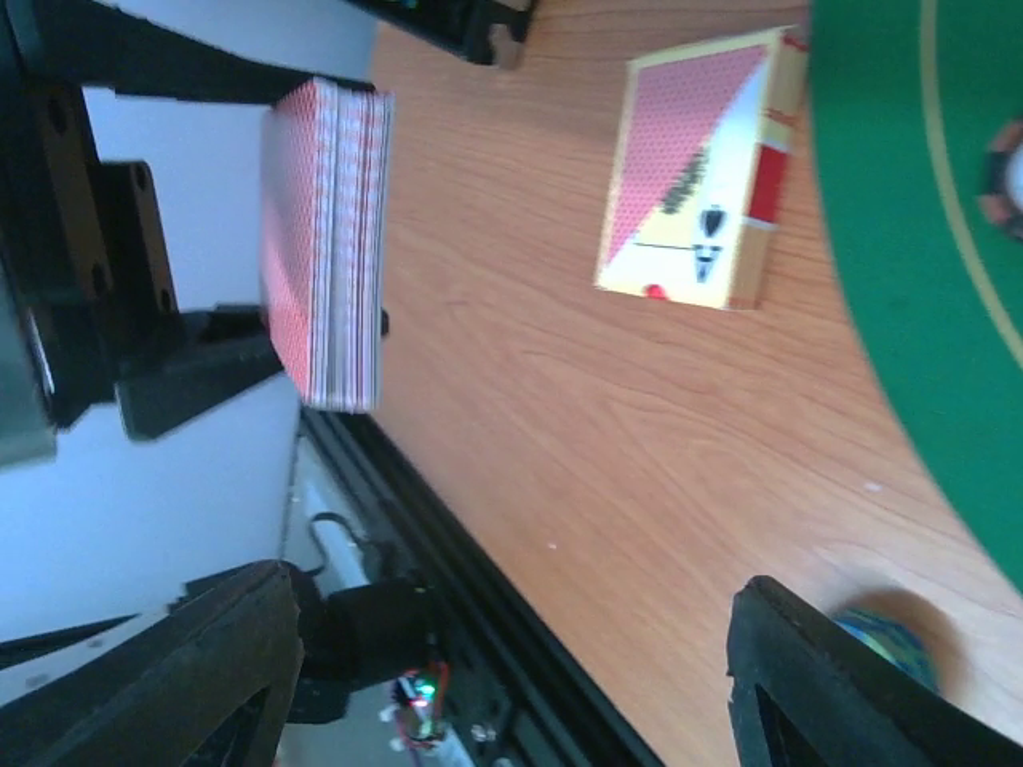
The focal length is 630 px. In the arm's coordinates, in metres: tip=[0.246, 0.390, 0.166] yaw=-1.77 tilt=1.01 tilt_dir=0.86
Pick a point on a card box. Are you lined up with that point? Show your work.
Card box: at (704, 178)
Spot straight below the gripper: (939, 495)
Offset right in the image ~ -0.067 m
Offset up in the image ~ 0.105 m
Image right, in the arm's axes = (cos(yaw), sin(yaw)) = (cos(-1.77), sin(-1.77)) = (-0.198, -0.980)
Image up, in the arm's axes = (-sin(yaw), cos(yaw)) = (0.980, -0.198)
Move = offset right * image right + offset up * image up = -0.067 * (-0.198, -0.980) + 0.105 * (0.980, -0.198) = (0.116, 0.045) m
New position = tip + move = (0.246, 0.390) + (0.116, 0.045) = (0.362, 0.435) m
Length of the move = sqrt(0.116**2 + 0.045**2) = 0.124 m
Lined up (within 0.02 m)? 0.124 >= 0.02, so no
